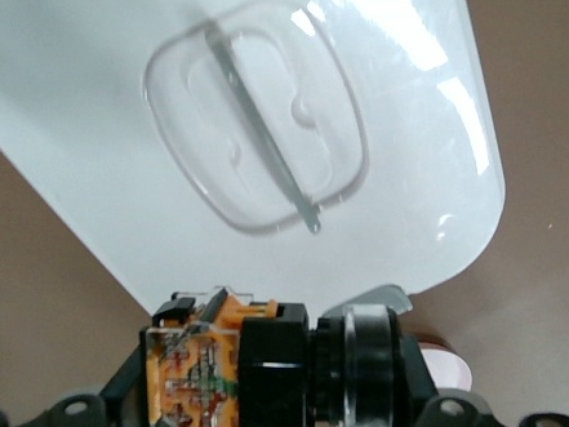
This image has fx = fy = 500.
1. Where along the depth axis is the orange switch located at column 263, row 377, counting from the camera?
approximately 12.5 centimeters
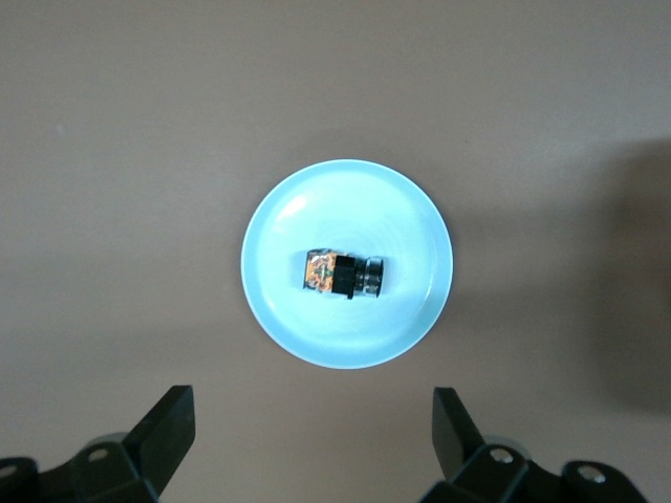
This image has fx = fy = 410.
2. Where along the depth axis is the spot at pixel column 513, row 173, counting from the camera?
approximately 36.2 centimeters
